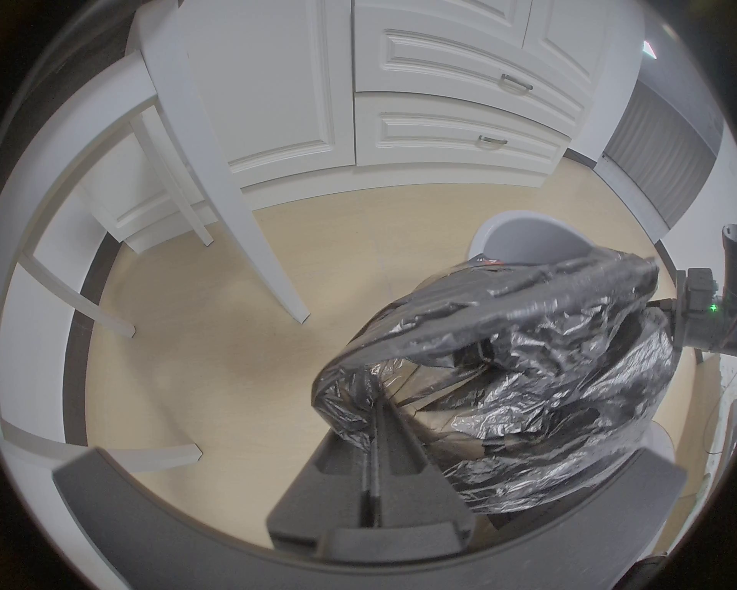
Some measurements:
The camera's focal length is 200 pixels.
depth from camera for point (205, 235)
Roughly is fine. 17 in
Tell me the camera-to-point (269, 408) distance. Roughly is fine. 11 in
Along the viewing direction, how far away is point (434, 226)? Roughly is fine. 18 in
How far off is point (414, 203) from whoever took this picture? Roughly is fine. 20 in
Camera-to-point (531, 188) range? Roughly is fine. 24 in
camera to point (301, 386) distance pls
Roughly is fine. 12 in
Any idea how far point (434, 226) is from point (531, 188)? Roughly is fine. 23 in
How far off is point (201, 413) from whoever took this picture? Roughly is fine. 10 in
